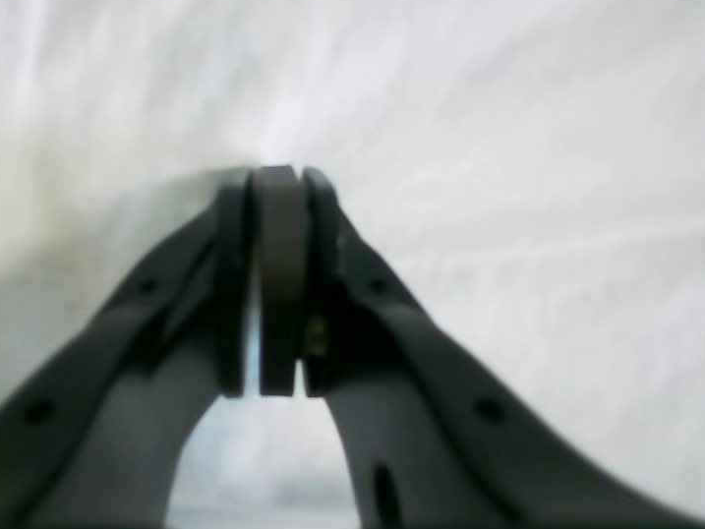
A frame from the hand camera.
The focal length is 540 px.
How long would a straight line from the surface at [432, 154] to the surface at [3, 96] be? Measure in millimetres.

Close to 109 millimetres.

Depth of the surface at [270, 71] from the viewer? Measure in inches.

Estimated at 5.1 inches.

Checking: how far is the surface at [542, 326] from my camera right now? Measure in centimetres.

15.3 centimetres, roughly.

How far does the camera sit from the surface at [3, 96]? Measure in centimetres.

Around 11.8 centimetres.

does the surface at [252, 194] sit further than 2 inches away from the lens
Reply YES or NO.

YES

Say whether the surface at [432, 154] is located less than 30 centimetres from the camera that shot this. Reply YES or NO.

YES

